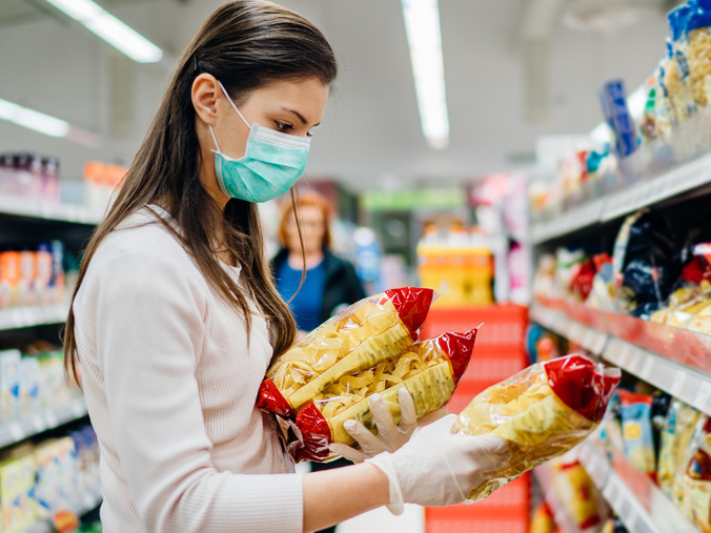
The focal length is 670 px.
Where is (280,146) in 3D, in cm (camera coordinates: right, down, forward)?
(-14, -22, 123)

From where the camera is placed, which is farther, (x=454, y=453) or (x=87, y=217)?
(x=87, y=217)

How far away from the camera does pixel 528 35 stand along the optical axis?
33.2ft

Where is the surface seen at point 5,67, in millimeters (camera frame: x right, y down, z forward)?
(-5551, -3164, 10957)

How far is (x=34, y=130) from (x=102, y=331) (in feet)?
40.2

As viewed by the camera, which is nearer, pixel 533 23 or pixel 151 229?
pixel 151 229

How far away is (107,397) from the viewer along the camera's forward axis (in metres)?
0.98

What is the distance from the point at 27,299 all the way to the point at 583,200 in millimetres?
2331

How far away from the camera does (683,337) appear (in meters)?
1.27

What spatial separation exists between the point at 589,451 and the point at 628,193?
900mm

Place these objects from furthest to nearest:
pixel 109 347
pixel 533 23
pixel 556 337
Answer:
pixel 533 23, pixel 556 337, pixel 109 347

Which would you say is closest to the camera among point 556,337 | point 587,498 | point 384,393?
point 384,393

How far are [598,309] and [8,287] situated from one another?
231 centimetres

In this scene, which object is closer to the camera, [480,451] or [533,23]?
[480,451]

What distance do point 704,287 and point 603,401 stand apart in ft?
2.19

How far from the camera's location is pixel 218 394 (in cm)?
110

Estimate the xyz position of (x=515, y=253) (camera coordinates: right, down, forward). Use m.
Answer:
(1.03, -0.08, 4.25)

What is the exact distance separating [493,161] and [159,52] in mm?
8181

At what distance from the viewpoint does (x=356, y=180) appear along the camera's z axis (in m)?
15.9

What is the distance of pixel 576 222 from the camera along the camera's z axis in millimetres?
2326

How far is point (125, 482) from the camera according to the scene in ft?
3.67

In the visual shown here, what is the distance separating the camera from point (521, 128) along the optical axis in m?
12.8

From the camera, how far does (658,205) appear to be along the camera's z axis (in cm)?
209
